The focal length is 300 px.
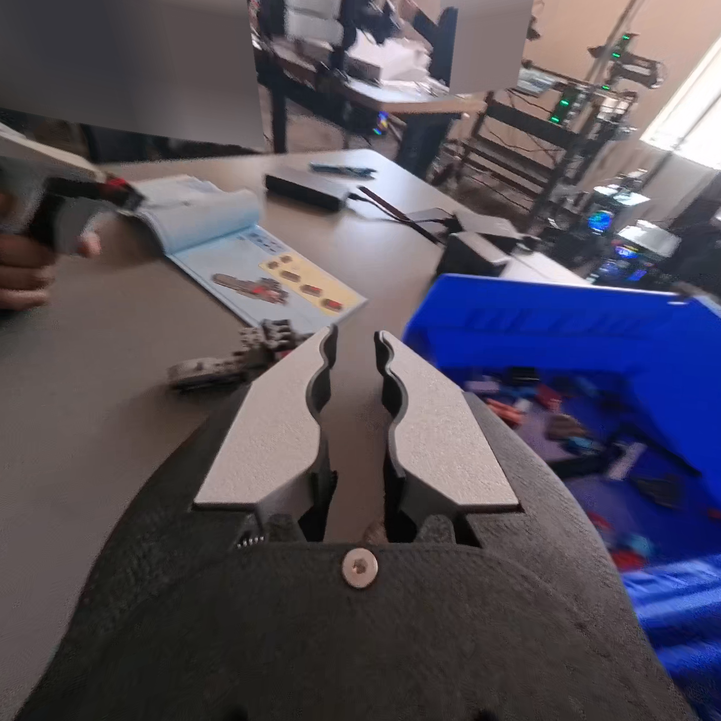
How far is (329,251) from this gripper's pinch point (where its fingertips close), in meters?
0.294

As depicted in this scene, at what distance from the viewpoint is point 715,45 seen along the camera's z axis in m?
2.186

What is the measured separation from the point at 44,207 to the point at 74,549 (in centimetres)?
24.9

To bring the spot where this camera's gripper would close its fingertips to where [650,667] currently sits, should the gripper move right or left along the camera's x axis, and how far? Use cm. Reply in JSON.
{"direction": "right", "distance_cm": 4.4}

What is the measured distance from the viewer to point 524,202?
3.181 metres

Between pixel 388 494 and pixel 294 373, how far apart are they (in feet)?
0.469

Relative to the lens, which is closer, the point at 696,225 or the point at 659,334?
the point at 659,334

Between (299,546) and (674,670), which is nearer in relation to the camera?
(299,546)

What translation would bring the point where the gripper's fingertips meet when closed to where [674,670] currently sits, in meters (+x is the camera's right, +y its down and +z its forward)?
(0.110, 0.122, -0.048)

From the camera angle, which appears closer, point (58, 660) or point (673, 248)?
point (58, 660)

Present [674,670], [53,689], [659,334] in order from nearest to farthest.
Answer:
[53,689] < [674,670] < [659,334]

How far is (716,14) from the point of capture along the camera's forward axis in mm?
2122

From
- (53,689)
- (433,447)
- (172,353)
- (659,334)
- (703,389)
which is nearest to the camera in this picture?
(53,689)

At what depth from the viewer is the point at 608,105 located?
1.991 meters

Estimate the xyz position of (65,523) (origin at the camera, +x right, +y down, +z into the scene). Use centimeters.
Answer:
(-17.3, 9.6, 17.8)

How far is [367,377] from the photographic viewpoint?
0.288m

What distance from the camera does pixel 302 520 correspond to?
0.663 feet

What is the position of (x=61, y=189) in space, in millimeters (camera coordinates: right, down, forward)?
(-224, -128, 227)

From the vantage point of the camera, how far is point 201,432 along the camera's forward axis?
0.261 feet

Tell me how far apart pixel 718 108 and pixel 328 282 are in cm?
363.2

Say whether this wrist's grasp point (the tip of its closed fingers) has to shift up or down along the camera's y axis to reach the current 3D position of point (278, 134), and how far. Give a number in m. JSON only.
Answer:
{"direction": "up", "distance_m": 1.409}

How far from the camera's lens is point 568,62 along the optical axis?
2586 millimetres

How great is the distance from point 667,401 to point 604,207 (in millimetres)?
2588

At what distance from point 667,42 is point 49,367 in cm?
408.7

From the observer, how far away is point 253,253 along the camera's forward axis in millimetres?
373

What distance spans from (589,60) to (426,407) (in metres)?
3.949

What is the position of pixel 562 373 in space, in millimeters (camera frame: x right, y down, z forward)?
(229, 14, 343)
